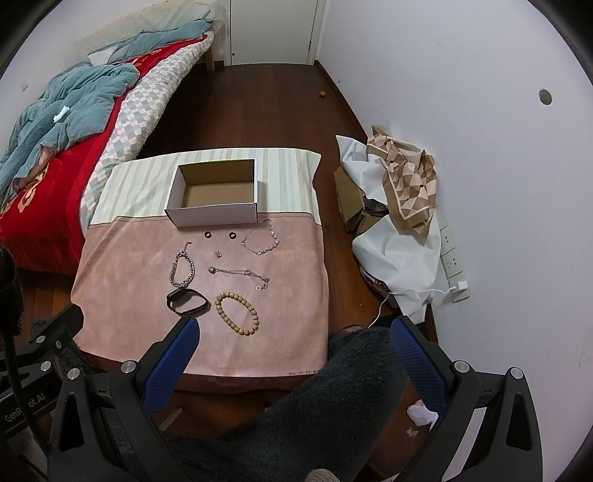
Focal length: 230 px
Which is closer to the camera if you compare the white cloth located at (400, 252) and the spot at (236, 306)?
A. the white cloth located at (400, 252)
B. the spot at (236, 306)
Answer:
B. the spot at (236, 306)
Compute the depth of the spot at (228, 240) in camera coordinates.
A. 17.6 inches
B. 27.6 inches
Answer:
A. 17.6 inches
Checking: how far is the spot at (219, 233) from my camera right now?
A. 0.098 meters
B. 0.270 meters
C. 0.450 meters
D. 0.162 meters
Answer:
C. 0.450 meters
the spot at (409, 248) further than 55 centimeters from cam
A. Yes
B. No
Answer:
A. Yes
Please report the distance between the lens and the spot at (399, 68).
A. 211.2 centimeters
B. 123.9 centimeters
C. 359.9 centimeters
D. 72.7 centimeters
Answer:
D. 72.7 centimeters
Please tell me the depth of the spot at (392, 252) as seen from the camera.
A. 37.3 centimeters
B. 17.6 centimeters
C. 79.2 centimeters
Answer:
C. 79.2 centimeters
